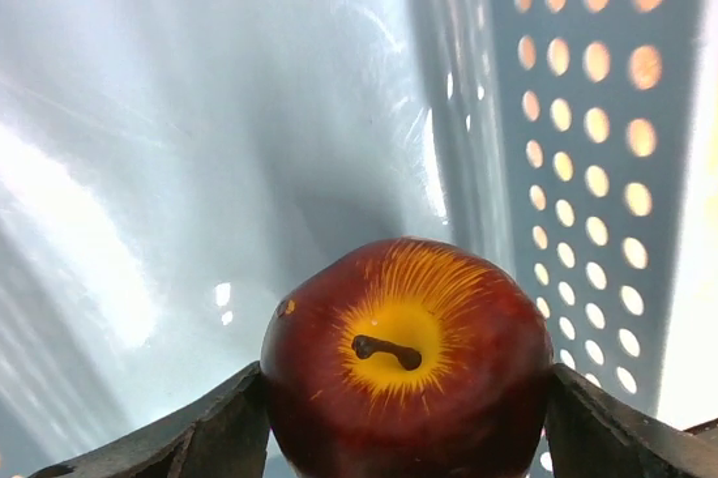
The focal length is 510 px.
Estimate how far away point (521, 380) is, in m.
0.113
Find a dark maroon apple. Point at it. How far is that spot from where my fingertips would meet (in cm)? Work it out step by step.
Where the fingertips would meet: at (410, 377), depth ≈ 14.9 cm
Dark maroon apple: at (407, 355), depth ≈ 11.1 cm
Forward = object depth - fingertip depth = 11.1 - 14.9 = -3.8 cm
Right of the fingertips ≈ -0.1 cm
Down from the fingertips ≈ -1.0 cm
Distance = sqrt(forward^2 + right^2 + down^2) = sqrt((-3.8)^2 + (-0.1)^2 + (-1.0)^2) = 3.9 cm
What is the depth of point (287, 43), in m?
0.145
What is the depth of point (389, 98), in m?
0.160
